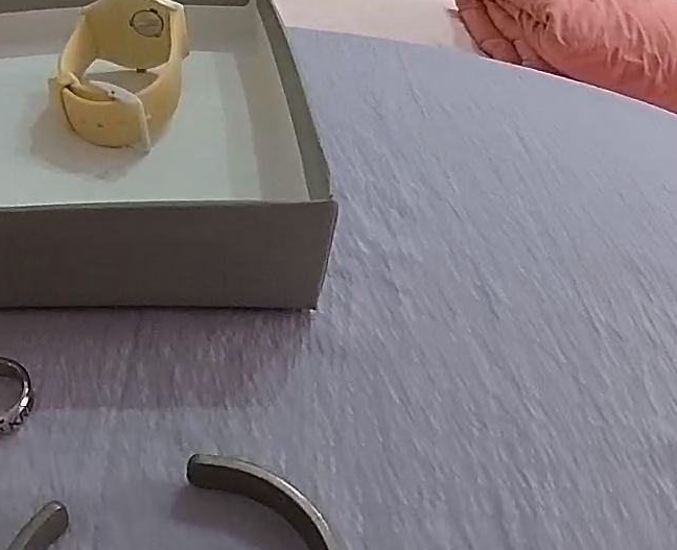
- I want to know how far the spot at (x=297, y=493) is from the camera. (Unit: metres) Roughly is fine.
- Its depth is about 0.13 metres.
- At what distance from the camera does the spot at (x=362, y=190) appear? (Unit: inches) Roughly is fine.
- 9 inches from the camera.
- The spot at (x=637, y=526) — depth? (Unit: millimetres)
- I'd estimate 143 millimetres.
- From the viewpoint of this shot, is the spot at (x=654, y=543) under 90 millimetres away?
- no
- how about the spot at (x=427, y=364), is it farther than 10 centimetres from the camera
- yes
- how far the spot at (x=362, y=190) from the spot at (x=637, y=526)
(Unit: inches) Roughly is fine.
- It comes to 5 inches.
